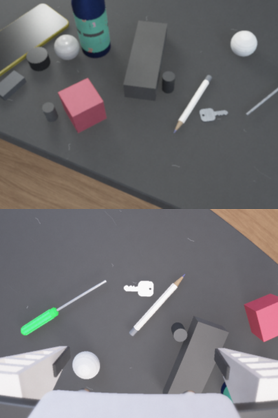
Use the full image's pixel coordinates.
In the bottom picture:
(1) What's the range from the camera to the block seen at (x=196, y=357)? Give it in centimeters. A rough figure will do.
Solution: Around 36 cm
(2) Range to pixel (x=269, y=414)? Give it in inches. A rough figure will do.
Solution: Around 3 in
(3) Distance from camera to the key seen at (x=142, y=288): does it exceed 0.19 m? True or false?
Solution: True
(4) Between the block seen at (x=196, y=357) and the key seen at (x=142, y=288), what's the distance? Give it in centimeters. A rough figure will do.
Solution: Around 12 cm
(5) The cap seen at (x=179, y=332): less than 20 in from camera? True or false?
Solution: True
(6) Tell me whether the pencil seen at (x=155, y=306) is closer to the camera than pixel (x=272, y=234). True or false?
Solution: True
